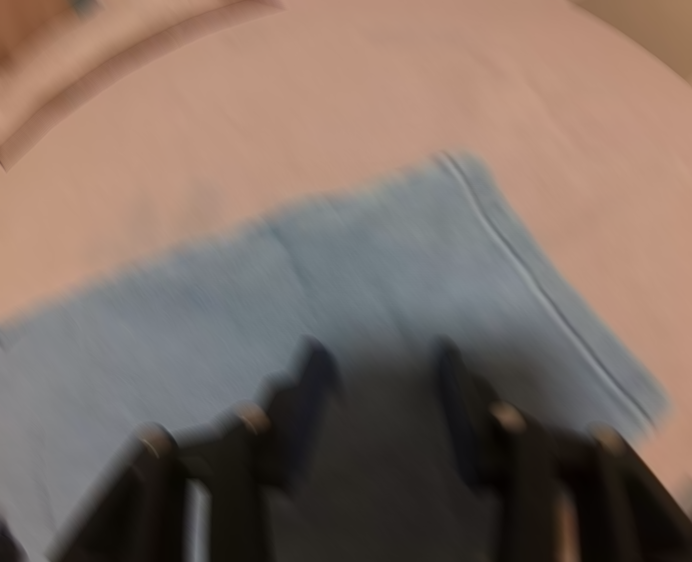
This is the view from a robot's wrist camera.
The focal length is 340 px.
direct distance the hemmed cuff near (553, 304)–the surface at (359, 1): 43 cm
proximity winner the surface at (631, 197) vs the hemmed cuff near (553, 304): The hemmed cuff near (553, 304)
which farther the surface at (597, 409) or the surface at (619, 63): The surface at (619, 63)
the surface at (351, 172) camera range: 17 cm
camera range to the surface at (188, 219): 17 cm
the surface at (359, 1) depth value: 33 cm
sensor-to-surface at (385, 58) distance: 23 cm
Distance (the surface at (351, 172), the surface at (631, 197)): 17 cm
